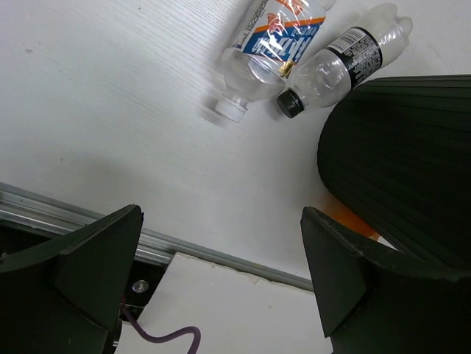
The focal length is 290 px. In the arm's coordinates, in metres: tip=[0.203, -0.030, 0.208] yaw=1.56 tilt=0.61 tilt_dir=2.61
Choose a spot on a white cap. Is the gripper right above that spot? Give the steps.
White cap: at (226, 107)
Spot straight below the gripper: (168, 135)
Offset right in the image ≈ 0.054 m
Offset up in the image ≈ 0.034 m
Image right, in the arm's axes = (cos(yaw), sin(yaw)) = (cos(1.56), sin(1.56)) = (0.011, 1.000)
Image up, in the arm's axes = (-sin(yaw), cos(yaw)) = (-1.000, 0.011)
Move = offset right * image right + offset up * image up = 0.054 * (0.011, 1.000) + 0.034 * (-1.000, 0.011) = (-0.033, 0.054) m
Goal = tip + move = (0.203, -0.030) + (-0.033, 0.054) = (0.170, 0.024) m
Distance to move = sqrt((-0.033)^2 + 0.054^2) = 0.063 m
Lined up (within 0.02 m)? 0.063 >= 0.02, so no
